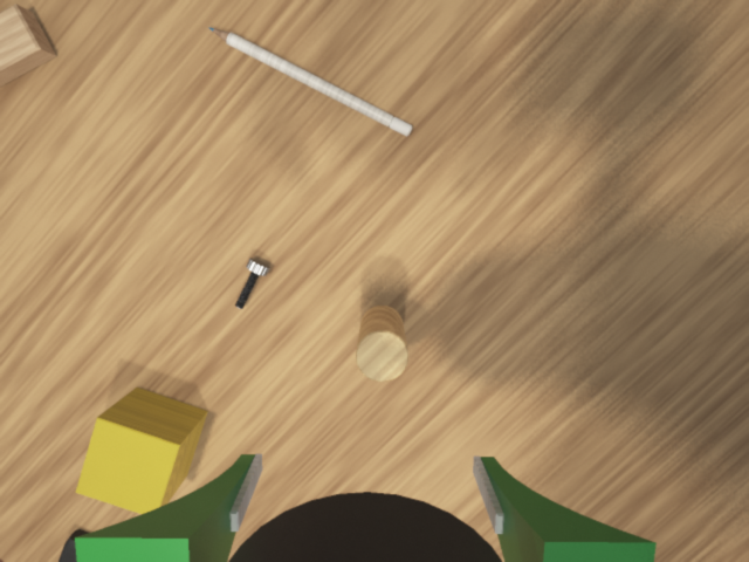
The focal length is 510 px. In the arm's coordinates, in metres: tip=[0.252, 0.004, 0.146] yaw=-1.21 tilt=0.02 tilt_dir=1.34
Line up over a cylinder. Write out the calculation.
Cylinder: pixel (382, 344)
Where the gripper would land: (372, 364)
Gap right in the image: about 0.004 m
Gap up in the image: about 0.011 m
Image right, in the arm's axes = (cos(yaw), sin(yaw)) = (cos(-1.21), sin(-1.21)) = (0.353, -0.936)
Image up, in the arm's axes = (-sin(yaw), cos(yaw)) = (0.936, 0.353)
Move = gap right * image right + gap up * image up = 0.004 * (0.353, -0.936) + 0.011 * (0.936, 0.353) = (0.012, 0.000) m
New position = tip + move = (0.252, 0.004) + (0.012, 0.000) = (0.264, 0.004) m
Length of the move = sqrt(0.012^2 + 0.000^2) = 0.012 m
Lined up before the move (within 0.02 m)? 0.012 < 0.02, so yes
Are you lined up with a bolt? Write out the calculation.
Bolt: pixel (251, 281)
Where the gripper would land: (372, 364)
Gap right in the image: about -0.079 m
Gap up in the image: about 0.034 m
Image right, in the arm's axes = (cos(yaw), sin(yaw)) = (cos(-1.21), sin(-1.21)) = (0.353, -0.936)
Image up, in the arm's axes = (-sin(yaw), cos(yaw)) = (0.936, 0.353)
Move = gap right * image right + gap up * image up = -0.079 * (0.353, -0.936) + 0.034 * (0.936, 0.353) = (0.004, 0.086) m
New position = tip + move = (0.252, 0.004) + (0.004, 0.086) = (0.256, 0.090) m
Length of the move = sqrt(0.004^2 + 0.086^2) = 0.086 m
Lined up (within 0.02 m)? 0.086 >= 0.02, so no
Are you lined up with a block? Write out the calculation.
Block: pixel (141, 451)
Where the gripper would land: (372, 364)
Gap right in the image: about -0.136 m
Gap up in the image: about -0.061 m
Image right, in the arm's axes = (cos(yaw), sin(yaw)) = (cos(-1.21), sin(-1.21)) = (0.353, -0.936)
Image up, in the arm's axes = (-sin(yaw), cos(yaw)) = (0.936, 0.353)
Move = gap right * image right + gap up * image up = -0.136 * (0.353, -0.936) + (-0.061) * (0.936, 0.353) = (-0.105, 0.106) m
New position = tip + move = (0.252, 0.004) + (-0.105, 0.106) = (0.147, 0.110) m
Length of the move = sqrt((-0.105)^2 + 0.106^2) = 0.149 m
Lined up (within 0.02 m)? 0.149 >= 0.02, so no
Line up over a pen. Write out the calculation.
Pen: pixel (314, 82)
Where the gripper would land: (372, 364)
Gap right in the image: about -0.038 m
Gap up in the image: about 0.157 m
Image right, in the arm's axes = (cos(yaw), sin(yaw)) = (cos(-1.21), sin(-1.21)) = (0.353, -0.936)
Image up, in the arm's axes = (-sin(yaw), cos(yaw)) = (0.936, 0.353)
Move = gap right * image right + gap up * image up = -0.038 * (0.353, -0.936) + 0.157 * (0.936, 0.353) = (0.134, 0.091) m
New position = tip + move = (0.252, 0.004) + (0.134, 0.091) = (0.386, 0.095) m
Length of the move = sqrt(0.134^2 + 0.091^2) = 0.162 m
Lined up before the move (within 0.02 m)? 0.162 >= 0.02, so no
